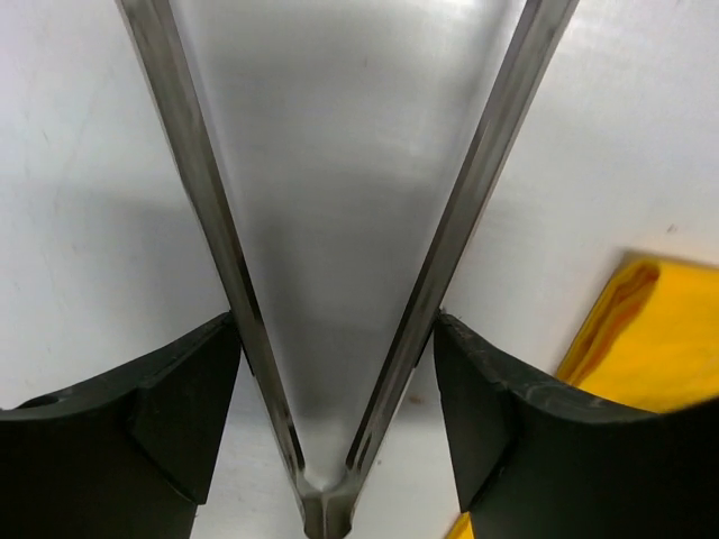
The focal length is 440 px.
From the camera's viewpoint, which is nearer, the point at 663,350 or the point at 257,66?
the point at 257,66

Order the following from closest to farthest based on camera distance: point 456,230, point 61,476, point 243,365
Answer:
point 61,476 < point 456,230 < point 243,365

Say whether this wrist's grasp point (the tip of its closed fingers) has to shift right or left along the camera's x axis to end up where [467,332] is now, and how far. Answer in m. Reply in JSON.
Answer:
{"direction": "right", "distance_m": 0.037}

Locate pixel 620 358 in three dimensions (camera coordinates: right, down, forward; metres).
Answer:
(0.087, 0.027, 0.141)

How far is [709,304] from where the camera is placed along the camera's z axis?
5.12 inches

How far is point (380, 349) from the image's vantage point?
0.508 feet

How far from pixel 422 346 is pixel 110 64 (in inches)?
4.87

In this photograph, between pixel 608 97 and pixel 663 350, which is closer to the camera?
pixel 608 97

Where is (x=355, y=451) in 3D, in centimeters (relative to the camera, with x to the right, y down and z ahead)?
(0.2, 7.3, 18.1)

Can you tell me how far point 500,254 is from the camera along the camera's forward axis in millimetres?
136

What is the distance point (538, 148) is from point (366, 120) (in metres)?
0.048

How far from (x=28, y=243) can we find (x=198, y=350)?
73mm

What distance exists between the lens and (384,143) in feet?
0.393

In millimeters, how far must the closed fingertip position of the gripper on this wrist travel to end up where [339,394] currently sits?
33

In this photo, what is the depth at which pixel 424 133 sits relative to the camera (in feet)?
0.388

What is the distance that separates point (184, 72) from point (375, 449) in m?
0.150

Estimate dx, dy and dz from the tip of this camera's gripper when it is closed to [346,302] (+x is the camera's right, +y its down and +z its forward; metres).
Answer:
(0.004, -0.007, -0.004)

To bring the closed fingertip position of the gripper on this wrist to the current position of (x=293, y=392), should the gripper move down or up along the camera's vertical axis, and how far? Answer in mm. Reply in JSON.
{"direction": "down", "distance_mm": 28}

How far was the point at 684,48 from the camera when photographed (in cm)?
10.8

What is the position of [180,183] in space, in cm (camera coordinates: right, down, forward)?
(-4.9, -2.6, 12.6)

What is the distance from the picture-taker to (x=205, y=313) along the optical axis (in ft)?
0.486

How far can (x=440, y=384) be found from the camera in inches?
5.20

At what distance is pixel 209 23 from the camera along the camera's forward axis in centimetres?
10.6

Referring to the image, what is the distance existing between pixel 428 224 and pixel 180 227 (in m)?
0.074

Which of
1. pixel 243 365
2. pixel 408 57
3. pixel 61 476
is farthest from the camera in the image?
pixel 243 365

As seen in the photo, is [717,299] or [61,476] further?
[717,299]

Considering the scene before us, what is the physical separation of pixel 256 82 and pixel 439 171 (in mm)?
54
